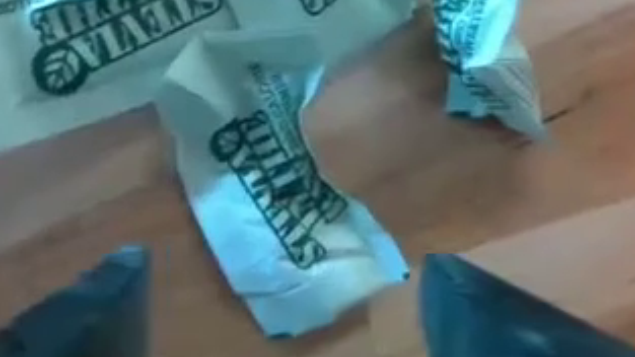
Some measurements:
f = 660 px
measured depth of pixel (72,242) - 0.112 m
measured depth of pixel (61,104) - 0.106 m
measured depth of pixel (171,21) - 0.109 m
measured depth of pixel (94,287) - 0.087 m
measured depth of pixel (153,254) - 0.118 m
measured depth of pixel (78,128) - 0.110 m
